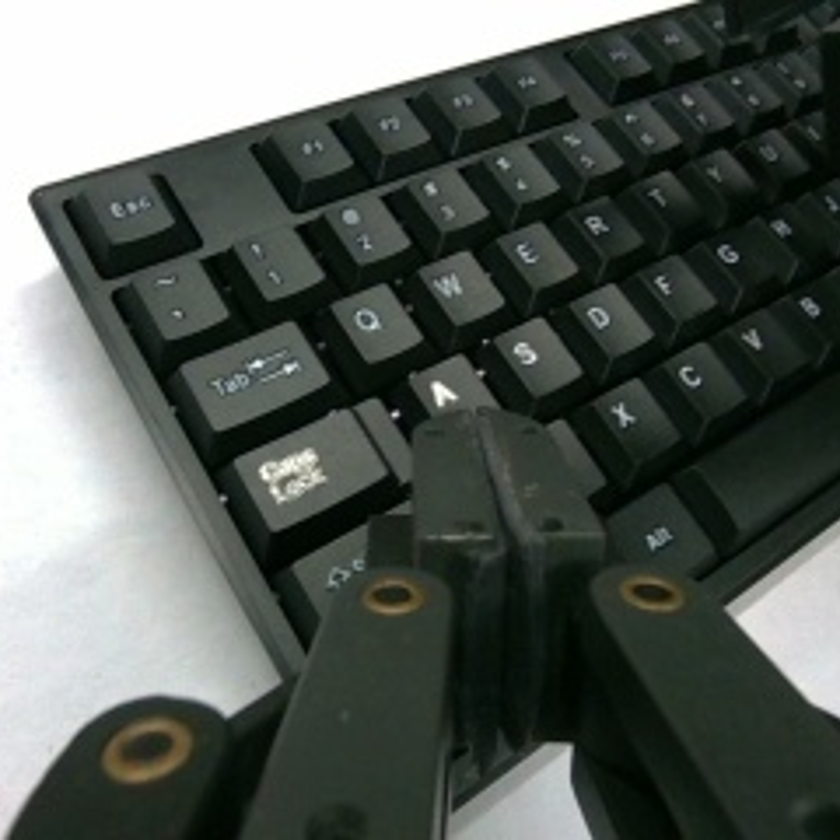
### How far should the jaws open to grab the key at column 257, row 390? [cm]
1.8 cm

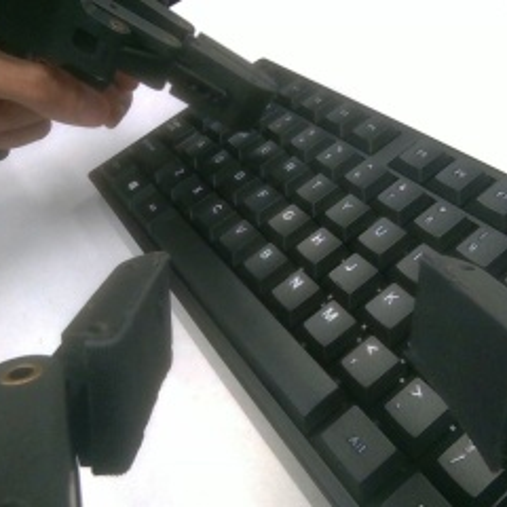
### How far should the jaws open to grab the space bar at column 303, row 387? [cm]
1.7 cm

